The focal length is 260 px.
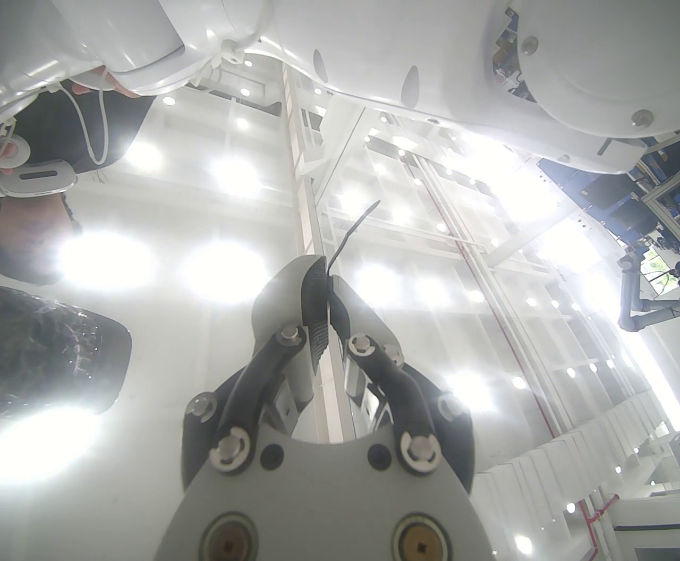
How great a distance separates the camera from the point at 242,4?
0.22 meters

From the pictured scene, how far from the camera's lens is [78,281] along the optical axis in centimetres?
223.1

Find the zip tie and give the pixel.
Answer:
[346,238]
